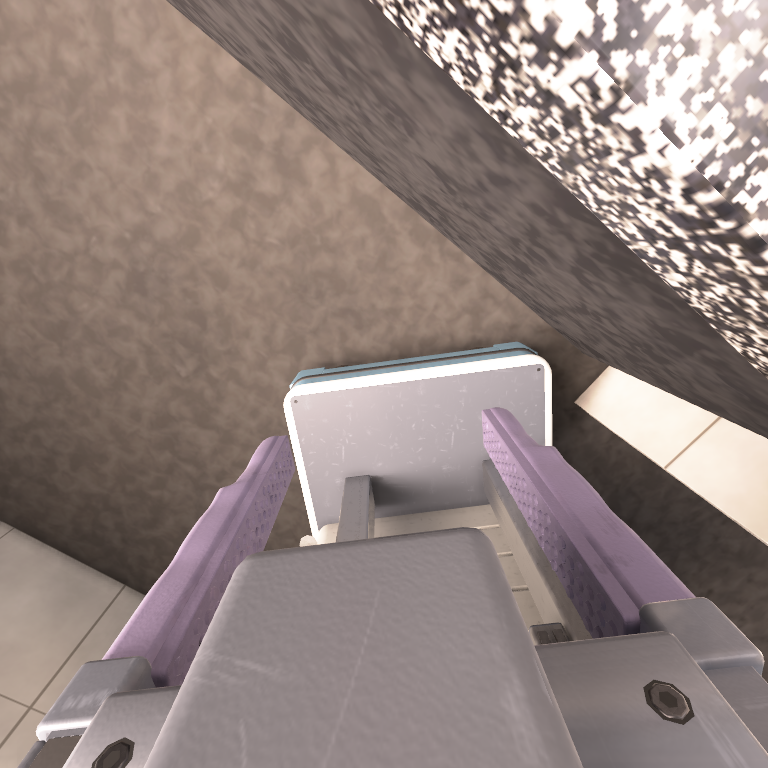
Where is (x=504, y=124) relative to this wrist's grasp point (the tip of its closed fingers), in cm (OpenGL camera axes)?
(5.1, 13.5, -0.2)

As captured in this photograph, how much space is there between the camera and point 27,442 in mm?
1065

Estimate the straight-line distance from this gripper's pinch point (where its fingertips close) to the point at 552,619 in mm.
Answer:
503

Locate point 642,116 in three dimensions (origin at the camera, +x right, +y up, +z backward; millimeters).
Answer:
(75, 78, -115)

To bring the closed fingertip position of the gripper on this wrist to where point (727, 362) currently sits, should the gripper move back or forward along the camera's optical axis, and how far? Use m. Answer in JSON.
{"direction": "forward", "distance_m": 0.207}

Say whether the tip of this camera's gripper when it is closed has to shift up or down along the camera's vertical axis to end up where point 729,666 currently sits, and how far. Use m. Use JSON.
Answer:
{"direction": "down", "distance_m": 0.018}

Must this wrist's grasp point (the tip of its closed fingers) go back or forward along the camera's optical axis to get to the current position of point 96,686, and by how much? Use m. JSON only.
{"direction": "back", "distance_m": 0.101}

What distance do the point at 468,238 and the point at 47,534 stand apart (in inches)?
55.51

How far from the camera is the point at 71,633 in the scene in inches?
40.65

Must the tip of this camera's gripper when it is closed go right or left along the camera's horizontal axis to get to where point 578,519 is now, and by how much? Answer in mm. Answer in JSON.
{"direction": "right", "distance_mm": 44}

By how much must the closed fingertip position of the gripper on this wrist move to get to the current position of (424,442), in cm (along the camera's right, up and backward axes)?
(8.5, -10.1, -67.1)

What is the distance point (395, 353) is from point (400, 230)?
29.3 cm

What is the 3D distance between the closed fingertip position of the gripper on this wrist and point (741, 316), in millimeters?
163

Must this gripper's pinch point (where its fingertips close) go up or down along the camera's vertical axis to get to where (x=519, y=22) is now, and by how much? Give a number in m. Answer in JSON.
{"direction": "up", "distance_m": 0.128}

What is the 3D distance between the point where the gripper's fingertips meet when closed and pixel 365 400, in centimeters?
64.2

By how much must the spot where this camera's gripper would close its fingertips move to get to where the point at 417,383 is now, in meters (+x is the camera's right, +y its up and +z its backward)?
(0.067, 0.025, -0.631)

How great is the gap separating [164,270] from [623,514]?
1409 mm

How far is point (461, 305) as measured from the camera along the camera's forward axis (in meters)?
0.971

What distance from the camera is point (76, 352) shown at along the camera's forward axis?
99.3 cm

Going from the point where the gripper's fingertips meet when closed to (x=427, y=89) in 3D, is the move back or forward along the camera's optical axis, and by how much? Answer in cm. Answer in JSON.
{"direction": "forward", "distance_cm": 14.7}
